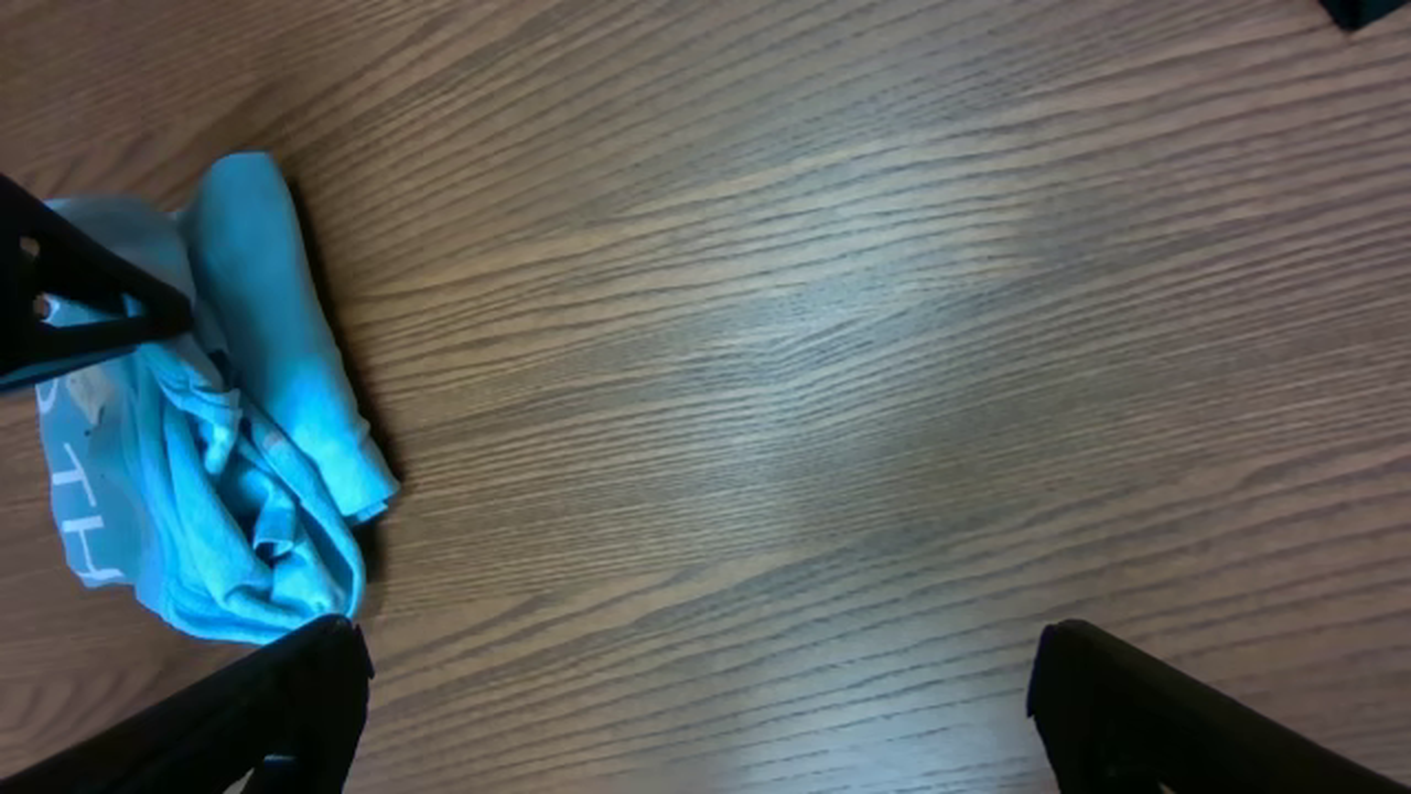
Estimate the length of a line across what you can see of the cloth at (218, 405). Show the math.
Physical size ~ 14.3 cm
Edge pixels: (46, 455), (343, 370)
Apparent size = sqrt((343 - 46)**2 + (455 - 370)**2) = 309 px
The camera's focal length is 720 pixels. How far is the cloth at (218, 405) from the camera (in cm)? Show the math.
Distance = focal length * physical size / apparent size = 720 * 14.3 / 309 = 33.3 cm
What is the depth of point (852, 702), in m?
0.31
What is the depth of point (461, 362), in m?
0.35
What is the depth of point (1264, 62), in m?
0.27
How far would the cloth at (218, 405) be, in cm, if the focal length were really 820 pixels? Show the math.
Distance = focal length * physical size / apparent size = 820 * 14.3 / 309 = 37.9 cm
